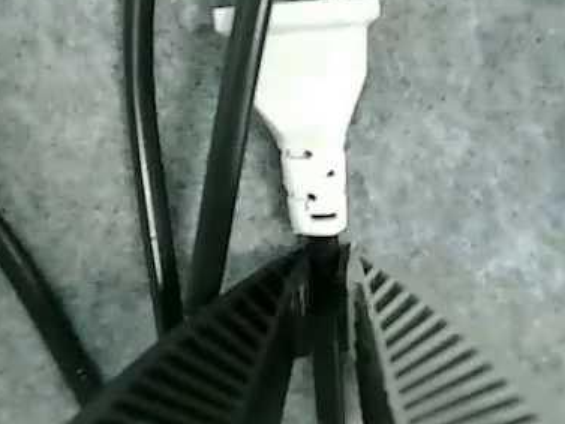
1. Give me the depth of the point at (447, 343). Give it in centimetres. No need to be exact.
10
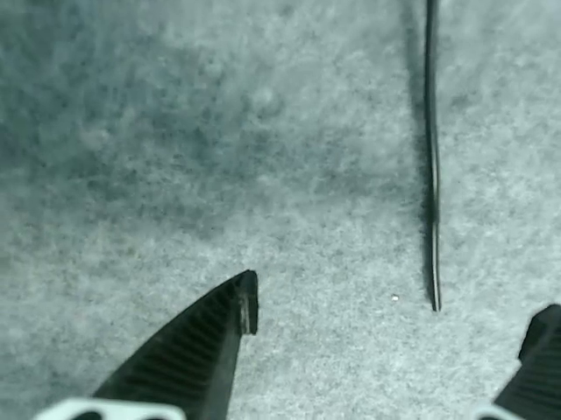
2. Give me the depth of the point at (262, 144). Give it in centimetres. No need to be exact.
13
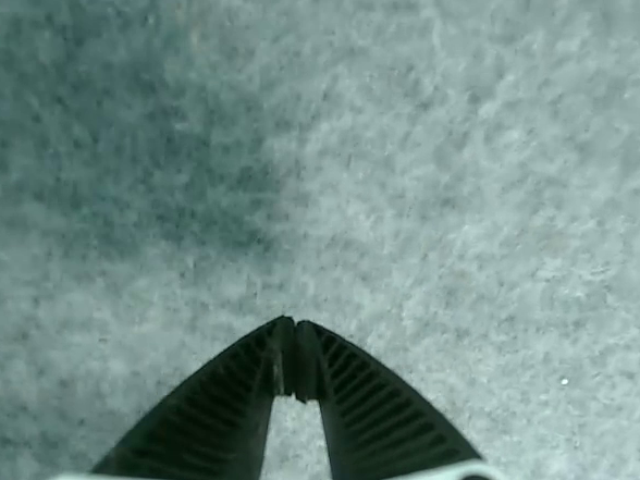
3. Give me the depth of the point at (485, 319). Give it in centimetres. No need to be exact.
15
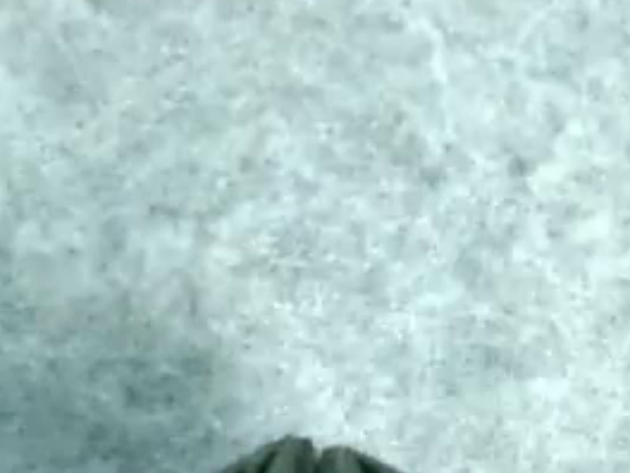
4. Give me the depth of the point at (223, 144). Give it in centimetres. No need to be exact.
16
